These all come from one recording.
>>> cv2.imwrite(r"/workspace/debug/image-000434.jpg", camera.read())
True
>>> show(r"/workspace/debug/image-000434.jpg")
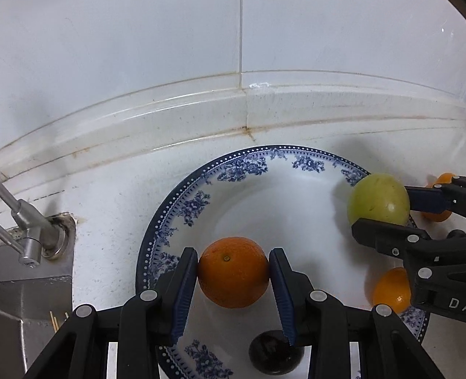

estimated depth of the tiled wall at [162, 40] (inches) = 6
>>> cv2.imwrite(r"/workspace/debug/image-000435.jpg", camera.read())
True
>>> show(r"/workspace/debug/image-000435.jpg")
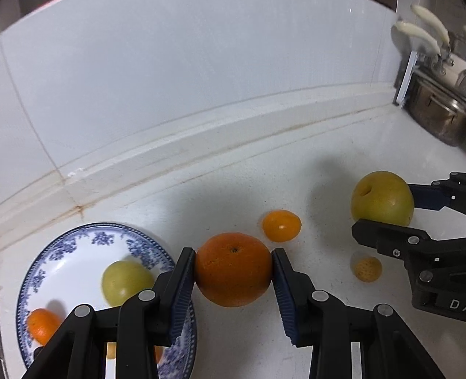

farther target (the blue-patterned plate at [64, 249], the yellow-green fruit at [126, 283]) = blue-patterned plate
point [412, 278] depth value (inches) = 3
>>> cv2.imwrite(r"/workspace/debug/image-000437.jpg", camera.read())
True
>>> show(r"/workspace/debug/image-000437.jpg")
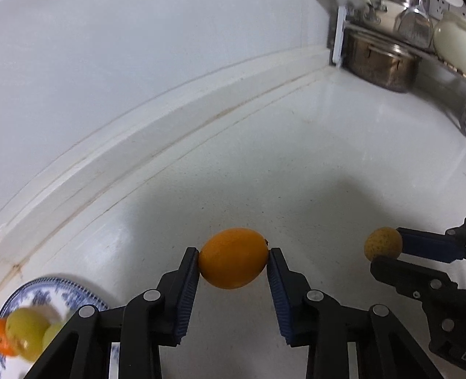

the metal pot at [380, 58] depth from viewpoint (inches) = 13
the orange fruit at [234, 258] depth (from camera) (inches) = 4
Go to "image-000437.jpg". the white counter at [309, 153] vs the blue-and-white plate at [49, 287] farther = white counter
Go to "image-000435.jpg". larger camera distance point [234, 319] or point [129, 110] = point [129, 110]
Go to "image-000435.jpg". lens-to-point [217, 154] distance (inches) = 12
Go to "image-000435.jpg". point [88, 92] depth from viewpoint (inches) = 7
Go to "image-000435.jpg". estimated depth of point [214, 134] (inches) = 11
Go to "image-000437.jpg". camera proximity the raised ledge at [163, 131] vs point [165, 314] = point [165, 314]
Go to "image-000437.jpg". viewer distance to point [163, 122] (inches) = 9
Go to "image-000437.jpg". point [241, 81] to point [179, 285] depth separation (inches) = 8
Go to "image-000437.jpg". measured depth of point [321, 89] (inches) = 14
